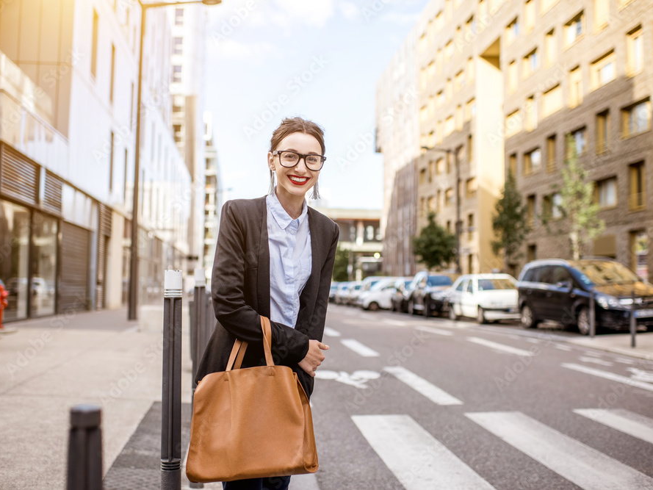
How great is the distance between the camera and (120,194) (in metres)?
26.1

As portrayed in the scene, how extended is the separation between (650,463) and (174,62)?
7429 cm

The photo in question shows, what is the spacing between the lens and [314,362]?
87.1 inches

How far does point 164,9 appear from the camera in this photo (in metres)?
45.6

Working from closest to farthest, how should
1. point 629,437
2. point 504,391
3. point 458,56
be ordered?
point 629,437, point 504,391, point 458,56

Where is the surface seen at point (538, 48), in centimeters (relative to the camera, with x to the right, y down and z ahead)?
(1120, -1039, 3341)

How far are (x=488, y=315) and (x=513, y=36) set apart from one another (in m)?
24.3

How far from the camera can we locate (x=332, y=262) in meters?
2.41

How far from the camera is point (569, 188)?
2160cm

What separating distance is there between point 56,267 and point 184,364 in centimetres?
1129

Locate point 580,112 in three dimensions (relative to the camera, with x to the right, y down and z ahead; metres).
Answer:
(11.63, -6.09, 28.97)

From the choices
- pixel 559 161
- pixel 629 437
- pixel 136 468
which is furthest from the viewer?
pixel 559 161

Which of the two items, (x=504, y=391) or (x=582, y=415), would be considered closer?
(x=582, y=415)

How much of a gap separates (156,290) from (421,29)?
33.1 metres

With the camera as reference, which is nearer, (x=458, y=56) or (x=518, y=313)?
(x=518, y=313)

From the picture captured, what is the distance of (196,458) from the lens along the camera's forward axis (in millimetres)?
2000

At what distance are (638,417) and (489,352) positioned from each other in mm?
5176

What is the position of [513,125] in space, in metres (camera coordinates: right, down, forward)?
(10.80, -6.90, 36.50)

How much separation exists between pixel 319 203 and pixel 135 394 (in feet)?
14.6

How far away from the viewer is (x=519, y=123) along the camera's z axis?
35.7 metres

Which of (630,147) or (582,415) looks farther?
(630,147)

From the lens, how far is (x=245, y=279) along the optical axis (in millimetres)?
2231

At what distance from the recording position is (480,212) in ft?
137
